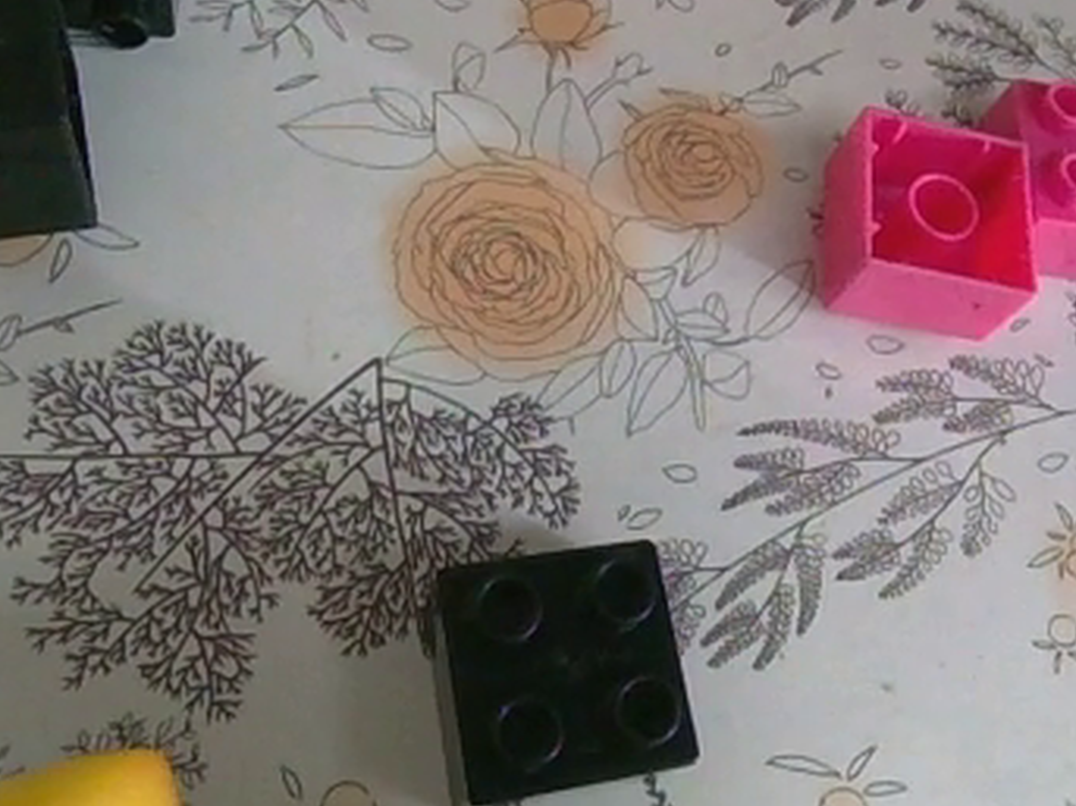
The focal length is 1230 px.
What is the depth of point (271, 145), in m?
0.206
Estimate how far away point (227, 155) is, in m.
0.204
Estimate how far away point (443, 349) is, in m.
0.199
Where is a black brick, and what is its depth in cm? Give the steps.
Location: (563, 669)
Opposite edges: (440, 693), (674, 646)
Apparent size = sqrt((674 - 440)^2 + (693 - 646)^2) = 239 px
Actual size: about 3.2 cm
Depth = focal length * actual size / apparent size = 1230 * 3.2 / 239 = 16.5 cm
